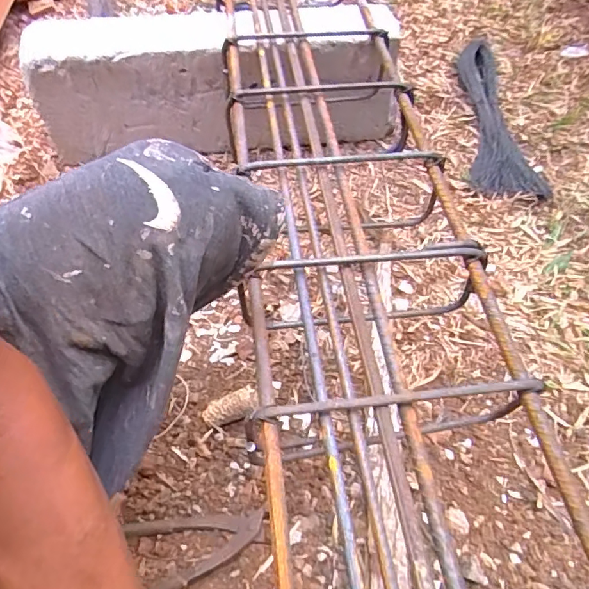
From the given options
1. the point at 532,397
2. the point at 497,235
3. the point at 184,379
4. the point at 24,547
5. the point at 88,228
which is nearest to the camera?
the point at 24,547

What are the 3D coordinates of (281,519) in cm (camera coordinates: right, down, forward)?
(-0.9, 15.7, 33.3)

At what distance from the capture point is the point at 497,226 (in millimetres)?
740

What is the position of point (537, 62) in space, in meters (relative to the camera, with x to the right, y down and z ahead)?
(0.463, -0.442, 0.909)

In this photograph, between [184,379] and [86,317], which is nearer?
[86,317]

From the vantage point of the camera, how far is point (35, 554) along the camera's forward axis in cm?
22.4

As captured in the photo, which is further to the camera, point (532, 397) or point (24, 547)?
point (532, 397)

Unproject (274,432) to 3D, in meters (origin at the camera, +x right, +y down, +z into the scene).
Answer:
(-0.016, 0.107, 0.369)

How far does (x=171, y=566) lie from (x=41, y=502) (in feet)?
0.940

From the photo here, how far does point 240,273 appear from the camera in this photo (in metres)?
0.343

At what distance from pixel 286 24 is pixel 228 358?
50.0cm

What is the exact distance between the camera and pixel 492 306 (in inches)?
16.84

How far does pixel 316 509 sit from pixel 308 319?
0.685 feet

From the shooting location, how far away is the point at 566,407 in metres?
0.565

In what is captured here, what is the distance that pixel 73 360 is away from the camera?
0.289m

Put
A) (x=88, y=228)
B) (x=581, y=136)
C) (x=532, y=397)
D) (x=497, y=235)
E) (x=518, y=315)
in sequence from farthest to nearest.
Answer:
(x=581, y=136) > (x=497, y=235) > (x=518, y=315) > (x=532, y=397) > (x=88, y=228)

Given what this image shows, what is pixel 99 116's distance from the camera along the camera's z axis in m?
0.727

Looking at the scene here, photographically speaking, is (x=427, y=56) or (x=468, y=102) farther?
(x=427, y=56)

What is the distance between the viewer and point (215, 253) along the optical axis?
295 millimetres

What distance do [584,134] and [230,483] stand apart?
80.4 centimetres

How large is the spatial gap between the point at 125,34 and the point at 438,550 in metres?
0.718

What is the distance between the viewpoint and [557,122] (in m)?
0.841

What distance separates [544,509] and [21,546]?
486 millimetres
